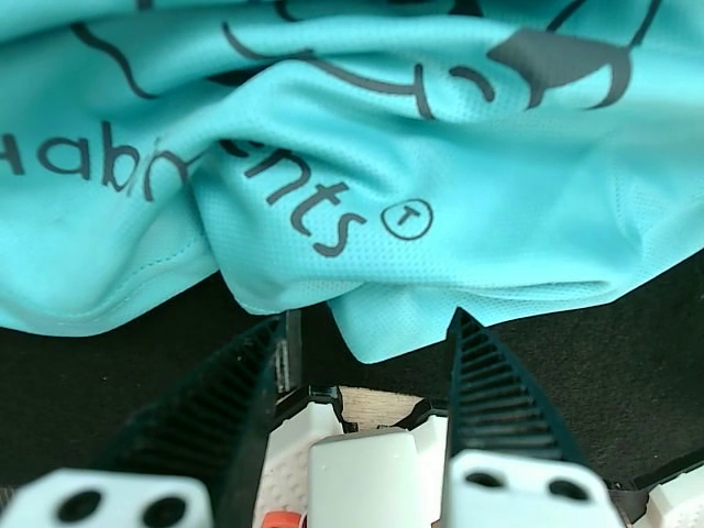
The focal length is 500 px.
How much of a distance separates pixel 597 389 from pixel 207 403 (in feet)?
0.580

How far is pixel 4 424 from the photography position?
0.704ft

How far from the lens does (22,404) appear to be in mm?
210

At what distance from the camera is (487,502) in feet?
0.240

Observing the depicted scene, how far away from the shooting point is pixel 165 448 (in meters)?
0.087

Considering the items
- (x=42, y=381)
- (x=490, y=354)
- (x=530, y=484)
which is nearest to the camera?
(x=530, y=484)

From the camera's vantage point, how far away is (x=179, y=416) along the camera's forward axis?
9.3 cm

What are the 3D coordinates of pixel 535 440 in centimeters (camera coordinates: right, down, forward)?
(3.2, 3.1, 8.8)

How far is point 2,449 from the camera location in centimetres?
22.0

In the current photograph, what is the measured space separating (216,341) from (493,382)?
0.406 feet

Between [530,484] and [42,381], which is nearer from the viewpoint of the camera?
[530,484]

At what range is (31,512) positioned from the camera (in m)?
0.068

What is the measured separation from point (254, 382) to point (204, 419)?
0.015 m

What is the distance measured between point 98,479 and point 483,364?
2.97 inches

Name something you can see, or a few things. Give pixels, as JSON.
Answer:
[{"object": "teal shirt", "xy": [363, 144]}]

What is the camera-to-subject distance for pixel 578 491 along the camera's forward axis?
3.02 inches

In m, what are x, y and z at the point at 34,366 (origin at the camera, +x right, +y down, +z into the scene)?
(-0.129, 0.041, 0.203)

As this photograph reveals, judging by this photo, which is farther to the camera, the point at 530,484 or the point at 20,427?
the point at 20,427
